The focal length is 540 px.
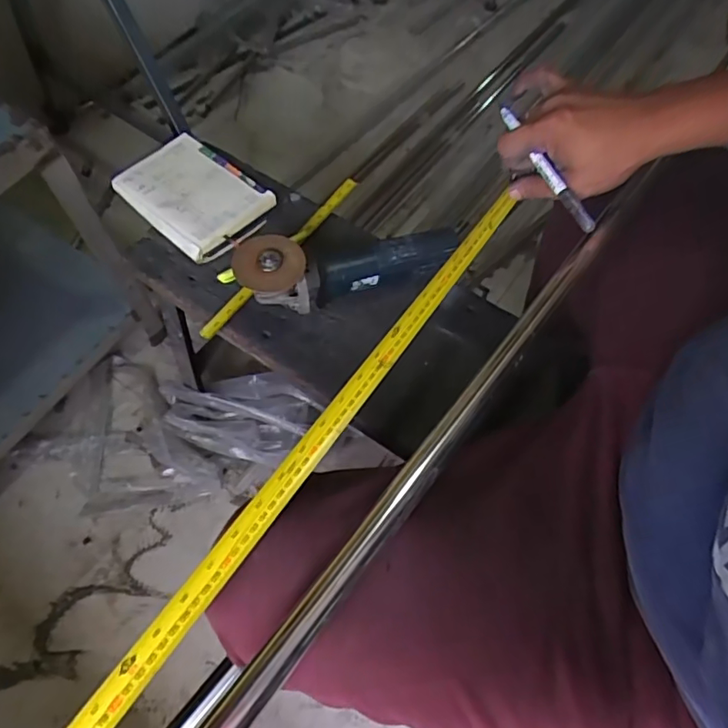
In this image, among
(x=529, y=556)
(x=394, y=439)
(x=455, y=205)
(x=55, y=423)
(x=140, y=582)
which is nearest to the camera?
(x=529, y=556)

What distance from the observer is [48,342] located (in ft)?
3.554

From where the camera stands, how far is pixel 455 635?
374 mm

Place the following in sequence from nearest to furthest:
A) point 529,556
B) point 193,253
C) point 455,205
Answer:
point 529,556 → point 193,253 → point 455,205

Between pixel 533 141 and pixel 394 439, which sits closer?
pixel 533 141

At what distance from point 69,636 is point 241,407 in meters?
0.476

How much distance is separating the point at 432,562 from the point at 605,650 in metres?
0.130

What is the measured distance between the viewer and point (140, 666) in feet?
1.126

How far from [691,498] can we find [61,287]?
110.6 centimetres

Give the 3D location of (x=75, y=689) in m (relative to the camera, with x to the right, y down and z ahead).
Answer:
(-0.480, 0.542, 0.901)

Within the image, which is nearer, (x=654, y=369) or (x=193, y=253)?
(x=654, y=369)

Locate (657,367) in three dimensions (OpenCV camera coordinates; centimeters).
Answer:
(25.2, 0.3, 46.5)

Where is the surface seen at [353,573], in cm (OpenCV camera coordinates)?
(-0.7, 14.5, 37.4)

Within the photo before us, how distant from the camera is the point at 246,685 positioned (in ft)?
1.115

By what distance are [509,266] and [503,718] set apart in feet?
3.224

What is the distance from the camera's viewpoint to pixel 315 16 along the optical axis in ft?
4.509

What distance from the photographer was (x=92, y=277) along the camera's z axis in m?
1.084

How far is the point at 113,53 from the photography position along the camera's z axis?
0.987 m

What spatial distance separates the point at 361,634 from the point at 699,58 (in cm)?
162.9

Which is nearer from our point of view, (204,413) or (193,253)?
(193,253)

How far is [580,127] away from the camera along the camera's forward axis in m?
0.455

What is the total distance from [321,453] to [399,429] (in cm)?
26.0

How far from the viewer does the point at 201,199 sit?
0.777 meters
